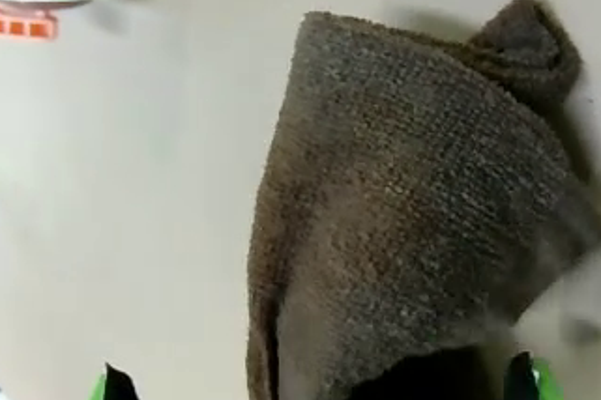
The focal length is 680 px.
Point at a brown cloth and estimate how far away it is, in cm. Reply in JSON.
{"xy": [425, 204], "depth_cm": 12.3}
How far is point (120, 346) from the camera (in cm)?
32.3
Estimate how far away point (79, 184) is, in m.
0.326
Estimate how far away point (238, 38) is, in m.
0.226
